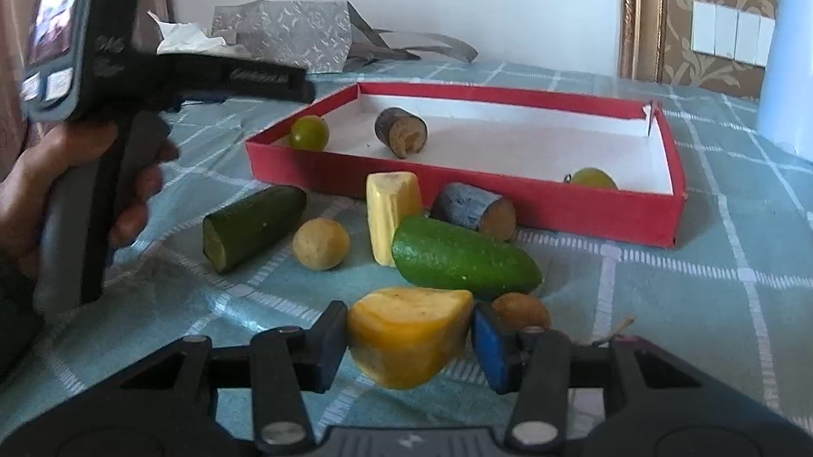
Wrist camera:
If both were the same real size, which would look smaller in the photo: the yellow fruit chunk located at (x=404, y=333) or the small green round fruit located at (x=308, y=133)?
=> the small green round fruit
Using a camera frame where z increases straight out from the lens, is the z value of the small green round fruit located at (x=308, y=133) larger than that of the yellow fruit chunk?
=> yes
